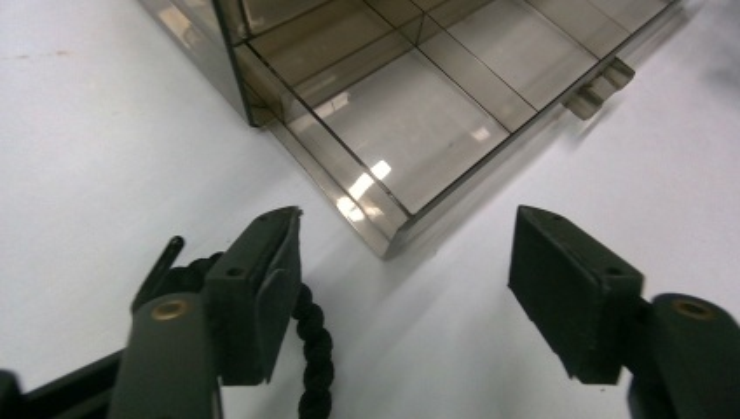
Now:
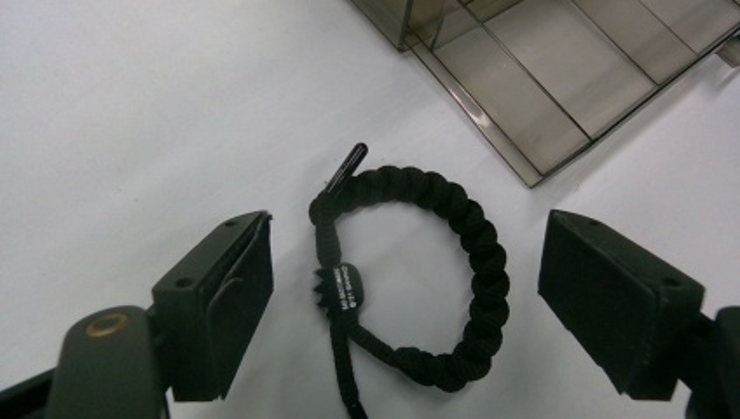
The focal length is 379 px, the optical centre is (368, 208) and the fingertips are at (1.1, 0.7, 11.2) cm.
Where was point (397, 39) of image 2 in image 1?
[244, 114]
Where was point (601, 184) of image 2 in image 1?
[459, 247]
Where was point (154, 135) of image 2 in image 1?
out of view
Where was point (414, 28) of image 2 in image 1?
[269, 103]
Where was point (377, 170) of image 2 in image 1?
[210, 257]
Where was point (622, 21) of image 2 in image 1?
[483, 79]
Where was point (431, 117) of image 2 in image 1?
[284, 192]
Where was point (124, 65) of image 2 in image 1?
out of view
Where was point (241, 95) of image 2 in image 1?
[86, 183]
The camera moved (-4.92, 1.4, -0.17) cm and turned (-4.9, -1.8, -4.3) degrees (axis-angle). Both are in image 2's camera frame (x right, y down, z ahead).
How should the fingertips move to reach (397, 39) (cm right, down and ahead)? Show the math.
Same point in image 1: (244, 114)
Lens distortion: small
Corrected for the turn = (244, 114) rotated by (4.9, 1.8, 4.3) degrees = (263, 71)
Disparity in x = 263 - 397 = -134 px
Pixels from centre = 263 - 368 = -105 px
Depth = (focal length × move right - pixels from centre × move ahead) / disparity = (379 × (-4.92) - (-105) × (-0.17)) / (-134) = (-1864.68 - 17.85) / (-134) = -1882.53 / (-134) = 14.0 cm
Right of the camera = (x - centre x) × depth / focal length = (397 - 368) × 14.0 / 379 = 1.1 cm
Down from the camera = (y - centre y) × depth / focal length = (39 - 208) × 14.0 / 379 = -6.2 cm
From the fingertips = (right, down, depth) - fingertips = (1.1, -6.2, 14.0) - (1.1, 0.7, 11.2) = (0.0, -6.9, 2.8) cm
Between the fingers? no
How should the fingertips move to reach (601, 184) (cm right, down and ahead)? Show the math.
Same point in image 1: (459, 247)
Lens distortion: small
Corrected for the turn = (459, 247) rotated by (4.9, 1.8, 4.3) degrees = (469, 222)
Disparity in x = 469 - 601 = -132 px
Pixels from centre = 469 - 368 = 101 px
Depth = (focal length × move right - pixels from centre × move ahead) / disparity = (379 × (-4.92) - 101 × (-0.17)) / (-132) = (-1864.68 - (-17.17)) / (-132) = -1847.51 / (-132) = 14.0 cm
Right of the camera = (x - centre x) × depth / focal length = (601 - 368) × 14.0 / 379 = 8.6 cm
Down from the camera = (y - centre y) × depth / focal length = (184 - 208) × 14.0 / 379 = -0.9 cm
From the fingertips = (right, down, depth) - fingertips = (8.6, -0.9, 14.0) - (1.1, 0.7, 11.2) = (7.5, -1.6, 2.8) cm
Between the fingers? no
